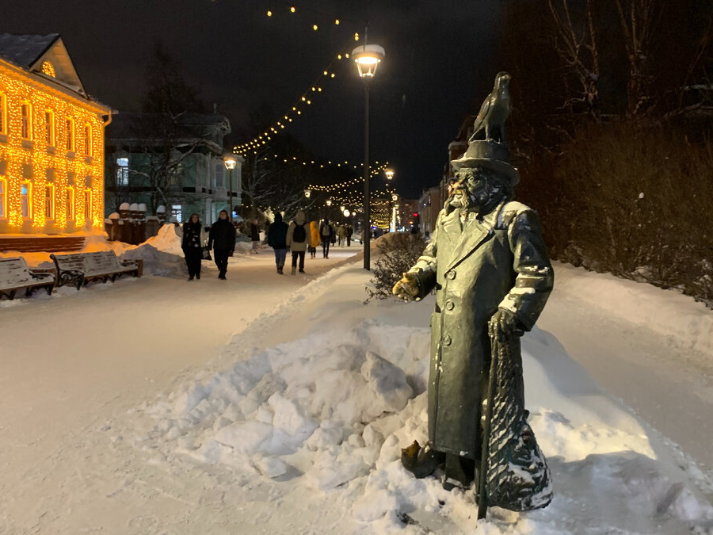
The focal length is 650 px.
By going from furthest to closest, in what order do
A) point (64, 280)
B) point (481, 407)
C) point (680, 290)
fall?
point (64, 280)
point (680, 290)
point (481, 407)

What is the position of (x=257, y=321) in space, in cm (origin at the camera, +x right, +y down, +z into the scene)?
(-155, 84, 1004)

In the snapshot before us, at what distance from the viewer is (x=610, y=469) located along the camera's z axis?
3.78 metres

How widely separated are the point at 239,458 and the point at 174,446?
0.60 metres

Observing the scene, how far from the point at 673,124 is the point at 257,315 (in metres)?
15.3

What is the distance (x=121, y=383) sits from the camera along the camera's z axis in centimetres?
665

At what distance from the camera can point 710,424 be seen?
5.61m

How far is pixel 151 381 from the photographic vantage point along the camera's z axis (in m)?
6.70

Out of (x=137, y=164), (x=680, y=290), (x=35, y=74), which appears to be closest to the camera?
(x=680, y=290)

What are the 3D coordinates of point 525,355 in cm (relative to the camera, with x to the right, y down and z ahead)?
(139, 72, 532)

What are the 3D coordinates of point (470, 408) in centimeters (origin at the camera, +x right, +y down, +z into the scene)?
(60, 75, 343)

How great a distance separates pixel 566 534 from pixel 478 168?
6.28 feet

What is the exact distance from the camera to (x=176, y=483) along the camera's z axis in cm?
417

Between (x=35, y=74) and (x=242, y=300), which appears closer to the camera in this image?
(x=242, y=300)

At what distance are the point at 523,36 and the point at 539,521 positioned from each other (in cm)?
2384

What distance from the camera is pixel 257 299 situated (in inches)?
535

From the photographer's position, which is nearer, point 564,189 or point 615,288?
point 615,288

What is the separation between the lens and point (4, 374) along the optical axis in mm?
6969

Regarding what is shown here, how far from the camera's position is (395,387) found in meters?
4.91

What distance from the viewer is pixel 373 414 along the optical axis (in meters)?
4.79

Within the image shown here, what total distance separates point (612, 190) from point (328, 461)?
1165cm

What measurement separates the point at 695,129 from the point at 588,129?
247 inches
